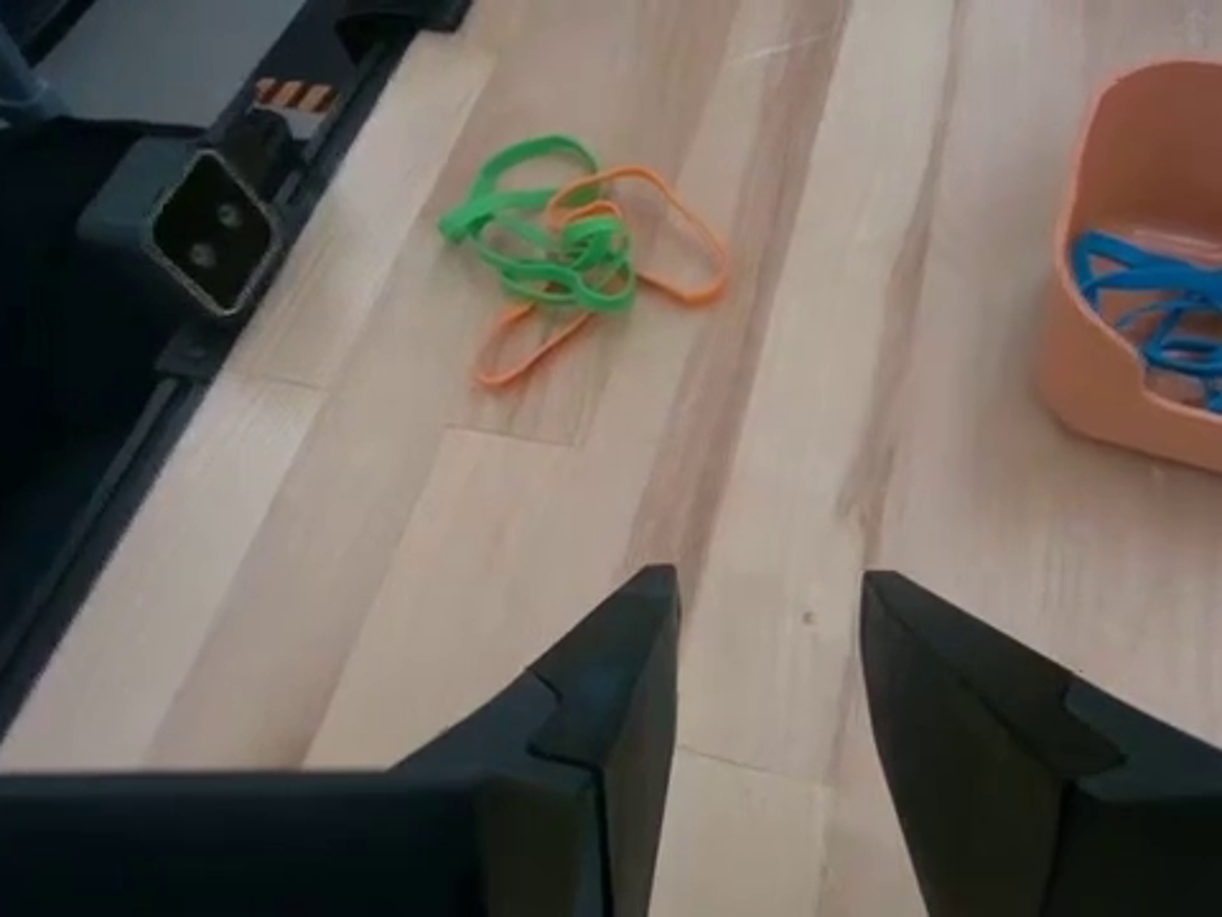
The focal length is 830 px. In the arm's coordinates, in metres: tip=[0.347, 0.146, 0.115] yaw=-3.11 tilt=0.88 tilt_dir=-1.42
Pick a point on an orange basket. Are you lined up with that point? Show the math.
Orange basket: at (1220, 141)
Where the gripper would land if lowered vertically: (798, 760)
Gap right in the image ≈ 0.133 m
Gap up in the image ≈ 0.164 m
Image right, in the arm's axes = (cos(yaw), sin(yaw)) = (cos(-3.11), sin(-3.11)) = (-1.000, -0.032)
Image up, in the arm's axes = (-sin(yaw), cos(yaw)) = (0.032, -1.000)
Move = gap right × image right + gap up × image up = 0.133 × (-1.000, -0.032) + 0.164 × (0.032, -1.000) = (-0.128, -0.168) m
Target = tip + move = (0.347, 0.146) + (-0.128, -0.168) = (0.219, -0.022) m
Length of the move = √((-0.128)² + (-0.168)²) = 0.211 m
Lined up (within 0.02 m)? 0.211 ≥ 0.02, so no
